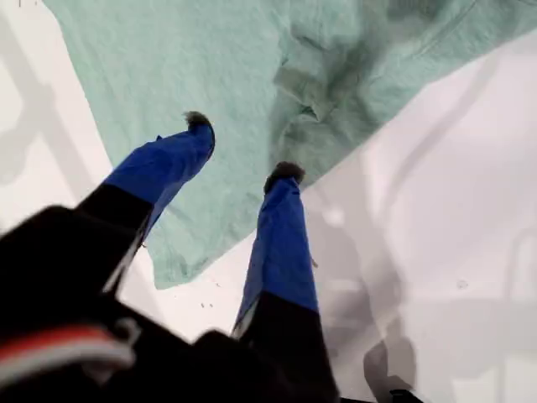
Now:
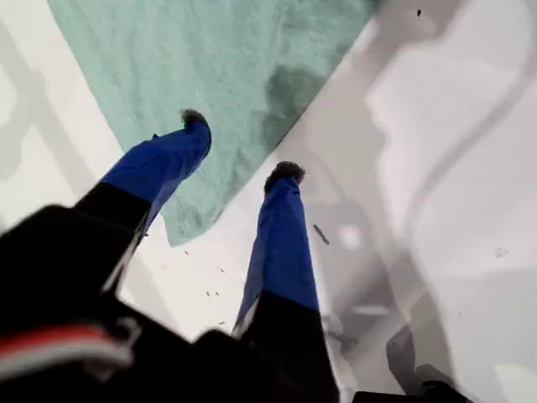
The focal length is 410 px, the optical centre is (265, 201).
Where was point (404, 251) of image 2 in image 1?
[384, 277]
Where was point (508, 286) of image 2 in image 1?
[470, 312]
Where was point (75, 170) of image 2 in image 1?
[79, 181]
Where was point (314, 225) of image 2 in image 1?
hidden
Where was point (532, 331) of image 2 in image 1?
[487, 350]
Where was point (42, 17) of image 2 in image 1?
[56, 36]
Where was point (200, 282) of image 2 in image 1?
[195, 292]
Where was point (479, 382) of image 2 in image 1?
[441, 392]
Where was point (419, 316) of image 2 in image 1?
[393, 334]
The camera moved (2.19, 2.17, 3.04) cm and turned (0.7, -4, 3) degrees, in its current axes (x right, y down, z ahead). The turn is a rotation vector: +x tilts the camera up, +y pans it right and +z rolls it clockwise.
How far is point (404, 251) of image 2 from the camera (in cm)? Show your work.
In image 1: (384, 277)
Lens distortion: small
Without the rotation = (384, 277) rotated by (-0.7, 4, -3) degrees = (420, 277)
Shift in y = 277 − 251 = 26 px
Pixels from centre = 277 − 201 = 76 px
Depth = (focal length × move down − pixels from centre × move ahead) ÷ shift = (410 × 2.17 − 76 × 3.04) ÷ 26 = (889.7 − 231.04) ÷ 26 = 658.66 ÷ 26 = 25.3 cm
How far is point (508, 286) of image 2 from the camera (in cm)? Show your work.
In image 1: (470, 312)
Lens distortion: small
Without the rotation = (470, 312) rotated by (-0.7, 4, -3) degrees = (514, 310)
Shift in y = 310 − 286 = 24 px
Pixels from centre = 310 − 201 = 109 px
Depth = (focal length × move down − pixels from centre × move ahead) ÷ shift = (410 × 2.17 − 109 × 3.04) ÷ 24 = (889.7 − 331.36) ÷ 24 = 558.34 ÷ 24 = 23.3 cm
